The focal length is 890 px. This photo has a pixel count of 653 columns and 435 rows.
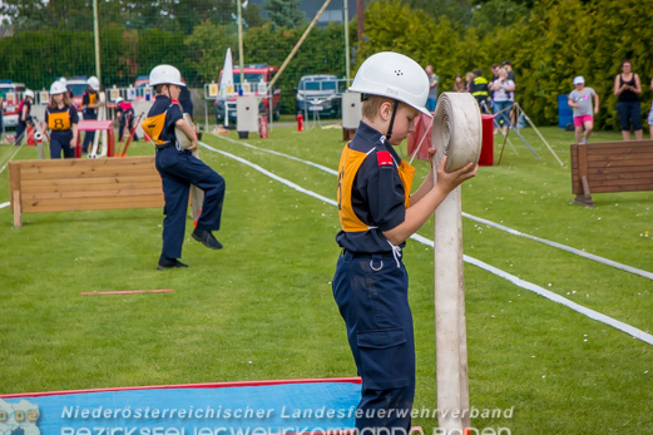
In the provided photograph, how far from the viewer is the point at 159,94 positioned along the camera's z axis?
32.7 ft

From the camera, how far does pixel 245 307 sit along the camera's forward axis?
8.14 meters

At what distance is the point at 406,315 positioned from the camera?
148 inches

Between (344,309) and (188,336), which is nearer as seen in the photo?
(344,309)

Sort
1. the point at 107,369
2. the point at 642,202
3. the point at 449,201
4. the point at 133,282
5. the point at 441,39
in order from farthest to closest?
the point at 441,39
the point at 642,202
the point at 133,282
the point at 107,369
the point at 449,201

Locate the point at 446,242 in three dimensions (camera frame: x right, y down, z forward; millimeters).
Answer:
(508, 106, 3765)

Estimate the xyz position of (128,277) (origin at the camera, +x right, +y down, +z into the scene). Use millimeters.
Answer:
(-2173, 660, 9742)

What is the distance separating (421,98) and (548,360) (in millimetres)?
3106

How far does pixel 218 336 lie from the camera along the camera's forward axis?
7154 millimetres

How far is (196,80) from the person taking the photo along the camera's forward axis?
41405 millimetres

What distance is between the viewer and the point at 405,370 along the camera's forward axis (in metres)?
3.72

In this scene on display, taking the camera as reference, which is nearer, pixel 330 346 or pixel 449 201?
pixel 449 201

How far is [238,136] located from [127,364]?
2765 centimetres

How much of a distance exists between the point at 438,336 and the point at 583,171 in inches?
413

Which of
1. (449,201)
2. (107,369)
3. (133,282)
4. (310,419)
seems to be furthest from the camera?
(133,282)

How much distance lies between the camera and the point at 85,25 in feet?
134

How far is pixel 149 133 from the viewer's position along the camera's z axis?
10007 millimetres

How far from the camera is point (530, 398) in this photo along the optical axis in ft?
18.1

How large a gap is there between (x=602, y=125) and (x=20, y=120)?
1898 cm

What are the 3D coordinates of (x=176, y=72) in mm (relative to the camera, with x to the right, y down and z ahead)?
(-1668, -1612, 9857)

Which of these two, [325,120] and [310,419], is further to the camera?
[325,120]

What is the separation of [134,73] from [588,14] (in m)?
20.2

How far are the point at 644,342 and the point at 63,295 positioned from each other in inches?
217
